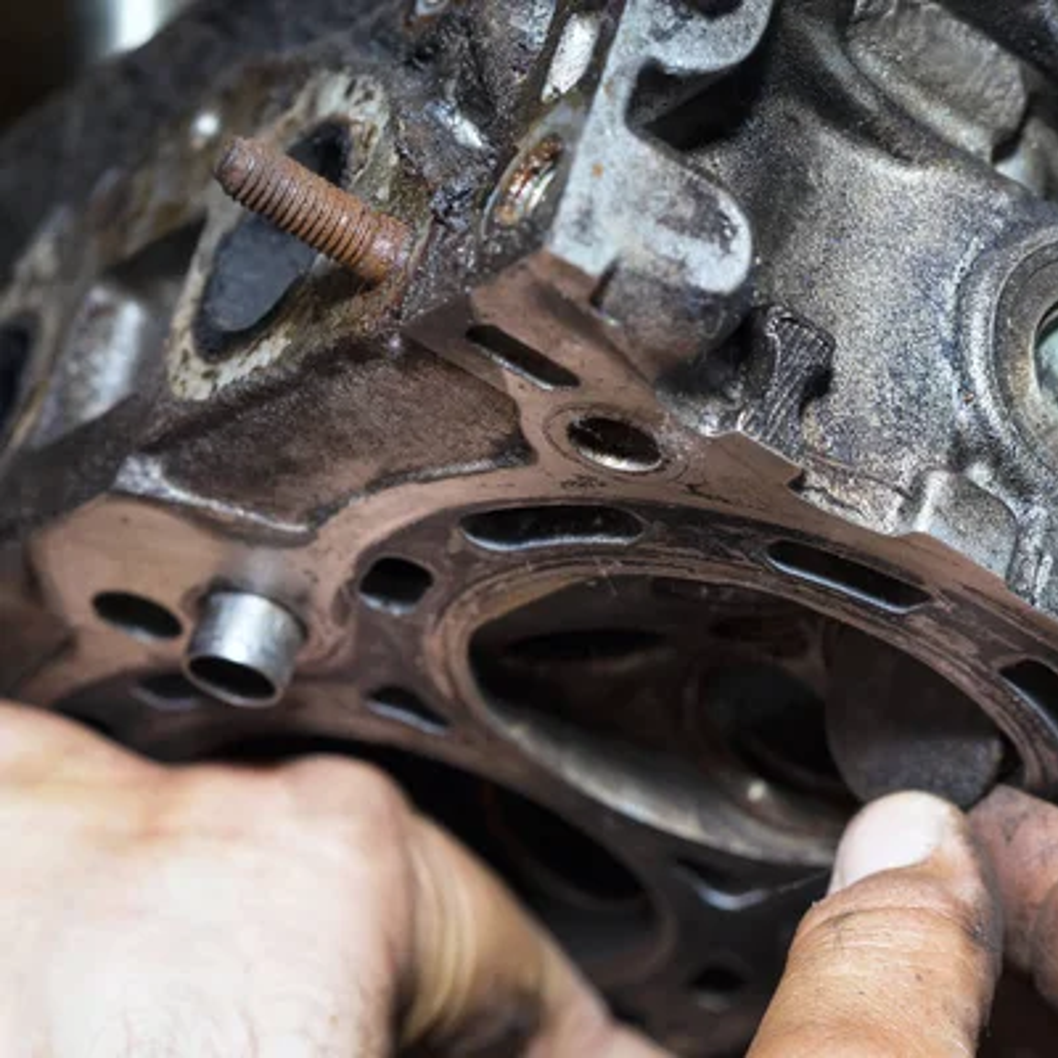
Which object, the rusty threaded bolt or the spot at pixel (829, 802), has more distance to the camera?
Answer:
I think the spot at pixel (829, 802).
The spot at pixel (506, 279) and the spot at pixel (308, 511): which is further from the camera?
Answer:
The spot at pixel (308, 511) is the more distant one.
Is the spot at pixel (448, 146) less than 20 inches from the camera?
Answer:
yes
